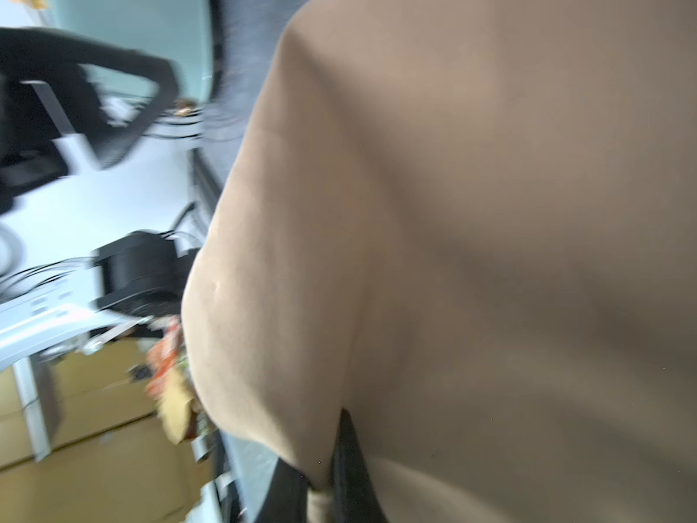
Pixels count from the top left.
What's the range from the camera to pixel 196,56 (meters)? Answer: 0.336m
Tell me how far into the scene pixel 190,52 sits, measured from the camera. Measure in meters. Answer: 0.332m
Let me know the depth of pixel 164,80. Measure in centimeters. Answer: 14.1cm
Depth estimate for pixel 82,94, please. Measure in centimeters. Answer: 14.2cm
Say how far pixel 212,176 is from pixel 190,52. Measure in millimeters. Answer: 171mm
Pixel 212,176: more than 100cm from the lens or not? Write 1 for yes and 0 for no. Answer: 0
